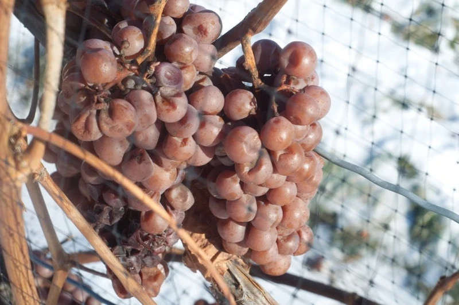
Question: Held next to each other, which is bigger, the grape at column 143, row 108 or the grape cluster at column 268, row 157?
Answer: The grape cluster.

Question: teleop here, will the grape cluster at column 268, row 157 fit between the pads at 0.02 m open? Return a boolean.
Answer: False

